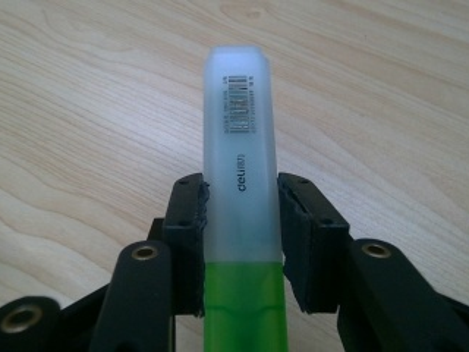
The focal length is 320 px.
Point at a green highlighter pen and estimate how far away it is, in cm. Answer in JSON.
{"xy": [245, 327], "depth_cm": 8.1}
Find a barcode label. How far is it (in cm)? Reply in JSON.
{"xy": [238, 93], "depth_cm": 11.0}
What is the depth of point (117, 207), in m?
0.164
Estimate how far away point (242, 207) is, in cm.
9.2
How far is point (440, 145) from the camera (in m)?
0.171
